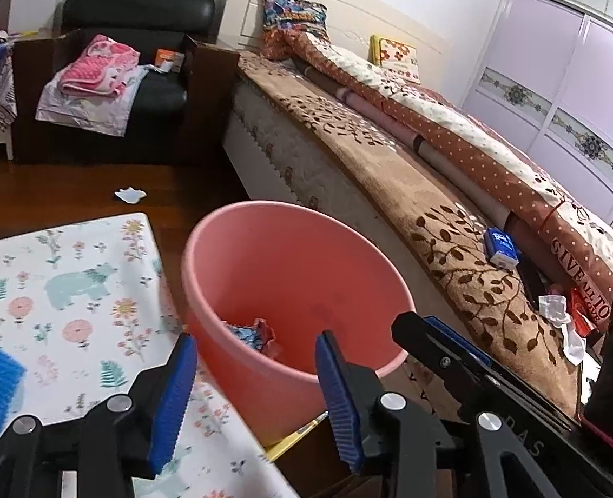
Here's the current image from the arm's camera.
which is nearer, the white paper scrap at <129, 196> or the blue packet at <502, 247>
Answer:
The blue packet is nearer.
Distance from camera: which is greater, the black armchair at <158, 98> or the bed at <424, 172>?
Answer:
Farther: the black armchair
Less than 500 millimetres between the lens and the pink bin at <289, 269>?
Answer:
yep
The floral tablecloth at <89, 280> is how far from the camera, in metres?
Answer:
0.239 metres from the camera.
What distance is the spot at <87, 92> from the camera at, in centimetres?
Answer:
90.5 centimetres, roughly.
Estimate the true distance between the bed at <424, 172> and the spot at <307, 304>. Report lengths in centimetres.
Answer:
The distance is about 48.0 centimetres.
